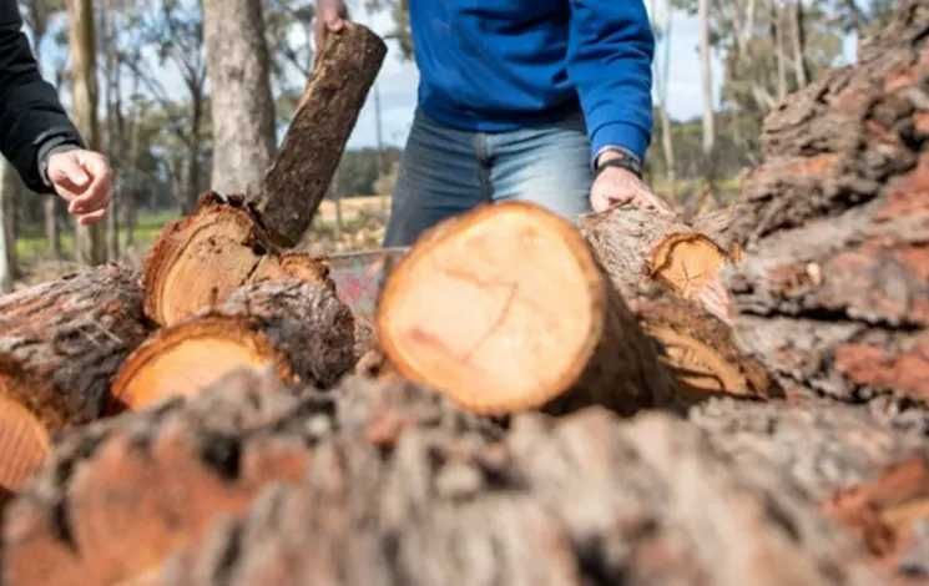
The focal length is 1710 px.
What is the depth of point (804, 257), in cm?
210.2
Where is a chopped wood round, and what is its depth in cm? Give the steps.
Location: (516, 318)
Edge pixels: (392, 273), (671, 383)
Span in pixels = sqrt((671 - 392)**2 + (383 - 273)**2) = 300 px
True span ~ 34.6 cm
Distance = focal length * true span / span in pixels = 1710 * 34.6 / 300 = 197.2 cm
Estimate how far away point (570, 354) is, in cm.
194.8
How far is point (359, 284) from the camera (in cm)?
300.3
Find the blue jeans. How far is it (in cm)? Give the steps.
Location: (489, 172)
Edge pixels: (397, 187), (589, 157)
Span in pixels = sqrt((589 - 397)**2 + (187 - 157)**2) = 194 px
True span ~ 36.3 cm
Distance = focal length * true span / span in pixels = 1710 * 36.3 / 194 = 320.0 cm
